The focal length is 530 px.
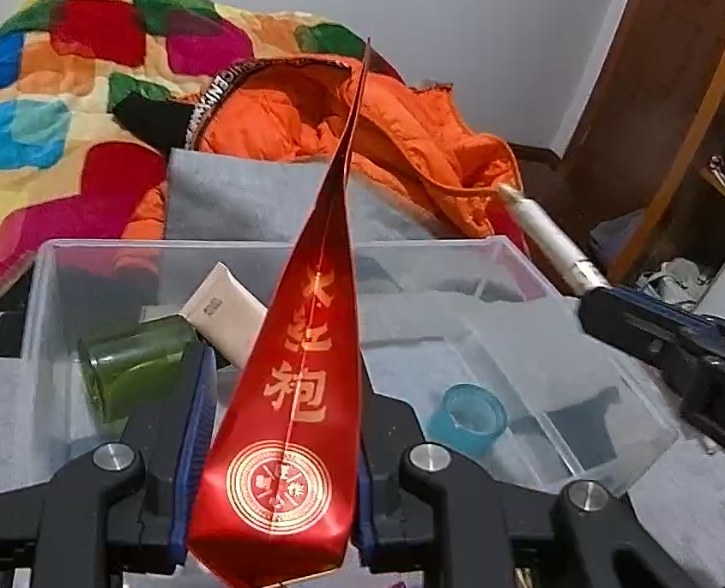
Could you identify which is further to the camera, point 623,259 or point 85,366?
point 623,259

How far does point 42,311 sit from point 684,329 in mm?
230

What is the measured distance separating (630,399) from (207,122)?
0.46 meters

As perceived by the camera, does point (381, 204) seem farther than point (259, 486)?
Yes

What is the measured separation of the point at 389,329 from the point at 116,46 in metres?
0.61

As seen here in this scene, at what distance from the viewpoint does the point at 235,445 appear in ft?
0.28

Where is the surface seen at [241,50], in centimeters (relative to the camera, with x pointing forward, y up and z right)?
(74.4, 38.0, -18.2)

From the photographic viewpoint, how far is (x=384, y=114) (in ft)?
1.66

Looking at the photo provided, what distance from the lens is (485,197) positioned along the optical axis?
0.52 meters

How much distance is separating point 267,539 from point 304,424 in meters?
0.02

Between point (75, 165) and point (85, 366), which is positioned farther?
point (75, 165)

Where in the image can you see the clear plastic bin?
[601,426]

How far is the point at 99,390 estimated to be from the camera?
0.21 metres

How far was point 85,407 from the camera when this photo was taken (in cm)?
22.5

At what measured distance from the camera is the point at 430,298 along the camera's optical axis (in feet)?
1.05

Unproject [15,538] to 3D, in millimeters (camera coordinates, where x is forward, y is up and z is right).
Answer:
(60, -39, -49)

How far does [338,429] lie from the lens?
0.295 ft

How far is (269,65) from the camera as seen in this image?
53.6cm
